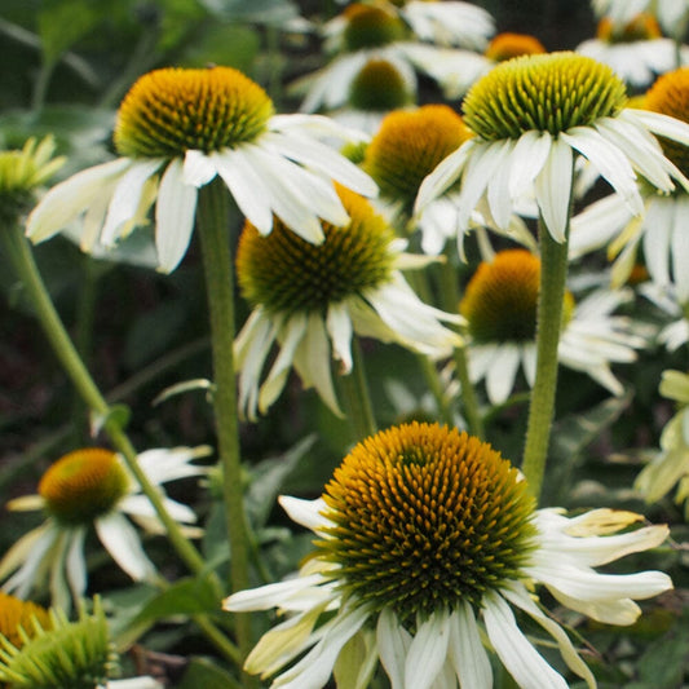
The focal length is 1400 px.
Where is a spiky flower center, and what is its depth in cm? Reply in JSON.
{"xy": [425, 521], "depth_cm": 28.0}
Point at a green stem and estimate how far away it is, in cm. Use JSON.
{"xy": [224, 378], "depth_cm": 34.0}
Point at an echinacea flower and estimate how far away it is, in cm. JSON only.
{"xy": [198, 153], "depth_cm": 33.2}
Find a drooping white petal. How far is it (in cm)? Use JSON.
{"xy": [173, 216], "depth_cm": 31.8}
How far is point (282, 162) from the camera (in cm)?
33.2
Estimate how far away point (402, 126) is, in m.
0.401
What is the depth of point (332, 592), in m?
0.288
